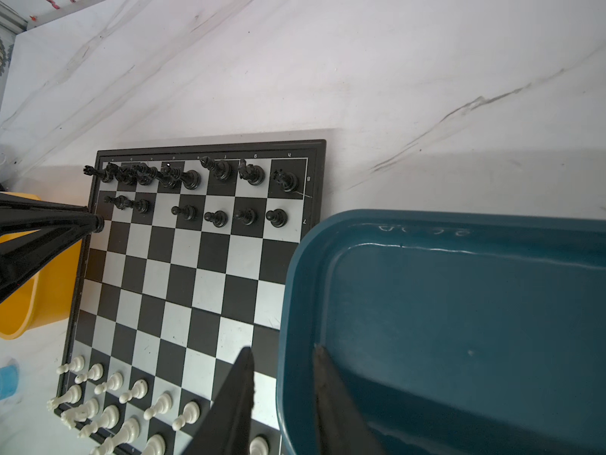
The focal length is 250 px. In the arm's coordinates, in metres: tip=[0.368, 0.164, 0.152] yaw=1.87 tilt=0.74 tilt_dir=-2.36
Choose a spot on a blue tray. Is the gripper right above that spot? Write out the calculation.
Blue tray: at (480, 321)
Where the gripper would land: (339, 304)
Error right in the image: about 0.099 m
Error up in the image: about -0.006 m
Image right, in the arm's axes = (cos(yaw), sin(yaw)) = (cos(1.87), sin(1.87)) = (-0.295, 0.956)
Image up, in the arm's axes = (-sin(yaw), cos(yaw)) = (-0.956, -0.295)
Move = error right * image right + error up * image up = 0.099 * (-0.295, 0.956) + (-0.006) * (-0.956, -0.295) = (-0.023, 0.096) m
New position = tip + move = (0.368, 0.164) + (-0.023, 0.096) = (0.345, 0.260) m
Length of the move = sqrt((-0.023)^2 + 0.096^2) = 0.099 m
Lined up (within 0.02 m)? 0.099 >= 0.02, so no
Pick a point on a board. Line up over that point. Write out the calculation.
Board: at (180, 285)
Where the gripper would land: (339, 304)
Error right in the image: about -0.160 m
Error up in the image: about 0.013 m
Image right, in the arm's axes = (cos(yaw), sin(yaw)) = (cos(1.87), sin(1.87)) = (-0.295, 0.956)
Image up, in the arm's axes = (-sin(yaw), cos(yaw)) = (-0.956, -0.295)
Move = error right * image right + error up * image up = -0.160 * (-0.295, 0.956) + 0.013 * (-0.956, -0.295) = (0.035, -0.157) m
New position = tip + move = (0.368, 0.164) + (0.035, -0.157) = (0.403, 0.007) m
Length of the move = sqrt(0.035^2 + (-0.157)^2) = 0.161 m
Lined up to begin with (within 0.02 m)? 0.161 >= 0.02, so no
